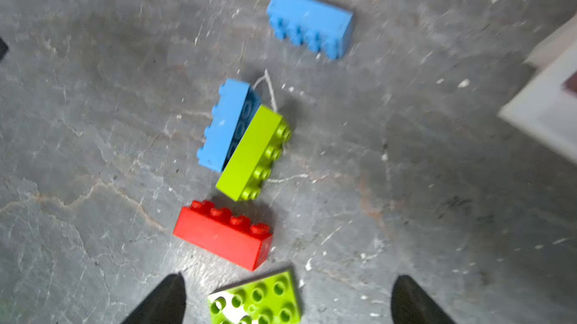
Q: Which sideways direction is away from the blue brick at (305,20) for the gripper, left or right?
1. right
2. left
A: 2.
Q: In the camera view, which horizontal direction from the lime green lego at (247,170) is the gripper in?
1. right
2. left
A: 1.
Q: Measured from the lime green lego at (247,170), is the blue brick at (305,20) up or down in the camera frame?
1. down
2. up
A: 2.
